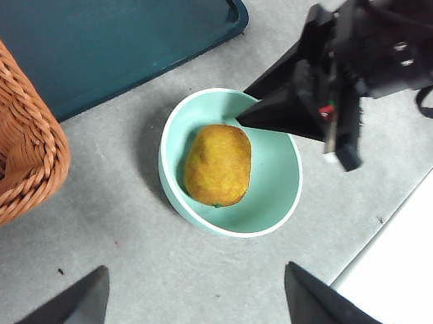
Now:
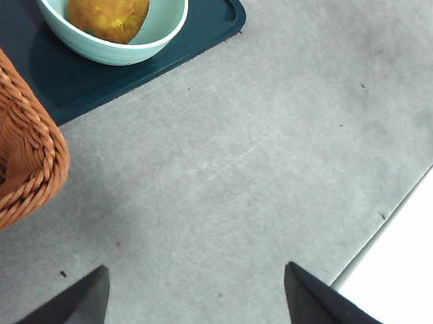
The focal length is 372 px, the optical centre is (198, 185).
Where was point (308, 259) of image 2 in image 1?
[305, 262]
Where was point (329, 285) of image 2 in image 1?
[329, 285]
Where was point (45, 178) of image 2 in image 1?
[45, 175]
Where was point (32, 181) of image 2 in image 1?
[32, 178]
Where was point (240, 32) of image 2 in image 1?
[242, 33]
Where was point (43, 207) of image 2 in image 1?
[43, 205]
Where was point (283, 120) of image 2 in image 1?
hidden
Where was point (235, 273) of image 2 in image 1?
[233, 274]
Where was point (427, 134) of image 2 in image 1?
[426, 139]
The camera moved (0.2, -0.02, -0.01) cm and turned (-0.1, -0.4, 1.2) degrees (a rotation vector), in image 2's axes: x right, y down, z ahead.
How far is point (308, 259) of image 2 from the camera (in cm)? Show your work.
In image 1: (305, 262)
Lens distortion: small
Without the rotation = (305, 262) rotated by (0.1, 0.4, -1.2) degrees = (309, 259)
Disparity in x = 309 - 308 = 1 px, too small to triangulate
Depth by eye: about 34.7 cm
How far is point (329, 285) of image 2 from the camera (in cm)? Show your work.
In image 1: (329, 285)
Lens distortion: small
Without the rotation = (329, 285) rotated by (0.1, 0.4, -1.2) degrees = (334, 282)
Disparity in x = 334 - 329 = 5 px, too small to triangulate
Depth by eye: about 34.7 cm
